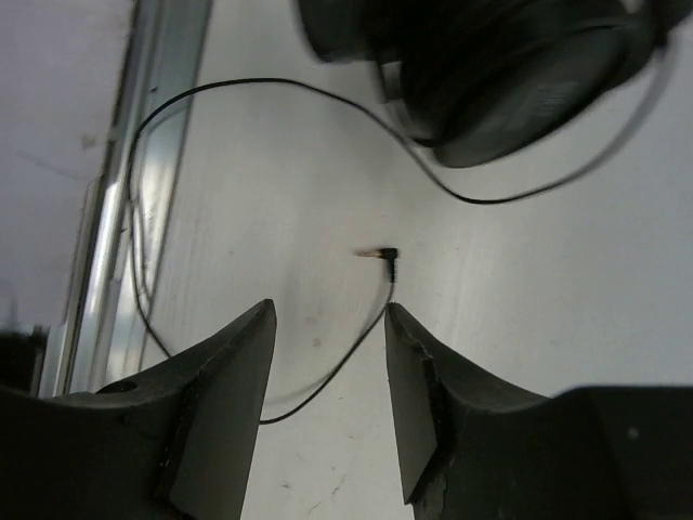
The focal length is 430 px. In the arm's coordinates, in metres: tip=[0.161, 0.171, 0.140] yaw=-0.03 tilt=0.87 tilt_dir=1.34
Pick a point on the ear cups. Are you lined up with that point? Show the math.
Ear cups: pixel (498, 65)
Where the gripper would land, going straight down: (291, 282)
Error right in the picture ~ 0.041 m
Error up in the picture ~ 0.075 m
Picture right, in the arm's axes = (cos(yaw), sin(yaw)) = (cos(-0.03), sin(-0.03)) = (1.000, -0.030)
Picture up, in the arm's axes = (-sin(yaw), cos(yaw)) = (0.030, 1.000)
Move = error right * picture right + error up * picture up = 0.041 * (1.000, -0.030) + 0.075 * (0.030, 1.000) = (0.043, 0.074) m
Target = tip + move = (0.161, 0.171) + (0.043, 0.074) = (0.204, 0.245) m
Distance to move = sqrt(0.043**2 + 0.074**2) = 0.086 m
Lined up (within 0.02 m)? 0.086 >= 0.02, so no
